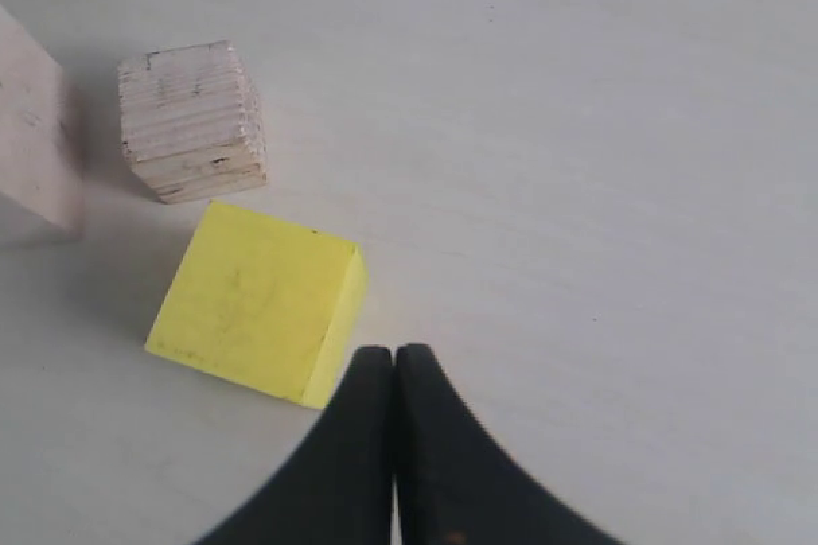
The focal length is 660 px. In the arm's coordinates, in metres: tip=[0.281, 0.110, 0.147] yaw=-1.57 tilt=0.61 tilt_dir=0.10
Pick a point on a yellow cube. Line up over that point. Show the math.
Yellow cube: pixel (260, 307)
Where the gripper would land: (405, 388)
Gap right in the image ~ -0.051 m
Gap up in the image ~ 0.027 m
Image right, in the arm's axes = (cos(yaw), sin(yaw)) = (cos(-1.57), sin(-1.57)) = (0.001, -1.000)
Image up, in the arm's axes = (-sin(yaw), cos(yaw)) = (1.000, 0.001)
Move = gap right * image right + gap up * image up = -0.051 * (0.001, -1.000) + 0.027 * (1.000, 0.001) = (0.027, 0.051) m
New position = tip + move = (0.281, 0.110) + (0.027, 0.051) = (0.308, 0.161) m
Length of the move = sqrt(0.027**2 + 0.051**2) = 0.058 m
Already lined up (within 0.02 m)? 0.058 >= 0.02, so no
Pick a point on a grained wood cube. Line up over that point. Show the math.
Grained wood cube: pixel (18, 101)
Where the gripper would land: (405, 388)
Gap right in the image ~ -0.149 m
Gap up in the image ~ 0.105 m
Image right, in the arm's axes = (cos(yaw), sin(yaw)) = (cos(-1.57), sin(-1.57)) = (0.001, -1.000)
Image up, in the arm's axes = (-sin(yaw), cos(yaw)) = (1.000, 0.001)
Move = gap right * image right + gap up * image up = -0.149 * (0.001, -1.000) + 0.105 * (1.000, 0.001) = (0.105, 0.149) m
New position = tip + move = (0.281, 0.110) + (0.105, 0.149) = (0.386, 0.259) m
Length of the move = sqrt(0.105**2 + 0.149**2) = 0.182 m
Already lined up (within 0.02 m)? 0.182 >= 0.02, so no
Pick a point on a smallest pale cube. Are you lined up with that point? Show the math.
Smallest pale cube: pixel (191, 115)
Where the gripper would land: (405, 388)
Gap right in the image ~ -0.088 m
Gap up in the image ~ 0.107 m
Image right, in the arm's axes = (cos(yaw), sin(yaw)) = (cos(-1.57), sin(-1.57)) = (0.001, -1.000)
Image up, in the arm's axes = (-sin(yaw), cos(yaw)) = (1.000, 0.001)
Move = gap right * image right + gap up * image up = -0.088 * (0.001, -1.000) + 0.107 * (1.000, 0.001) = (0.107, 0.088) m
New position = tip + move = (0.281, 0.110) + (0.107, 0.088) = (0.388, 0.198) m
Length of the move = sqrt(0.107**2 + 0.088**2) = 0.139 m
Lined up (within 0.02 m)? 0.139 >= 0.02, so no
